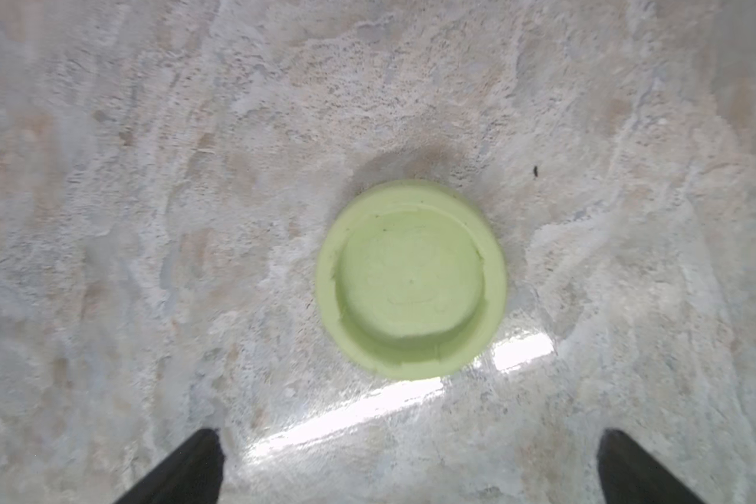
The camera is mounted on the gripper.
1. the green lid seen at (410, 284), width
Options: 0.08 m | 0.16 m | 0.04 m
0.08 m
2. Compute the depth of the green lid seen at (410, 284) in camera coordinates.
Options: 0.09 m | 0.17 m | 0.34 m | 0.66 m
0.17 m
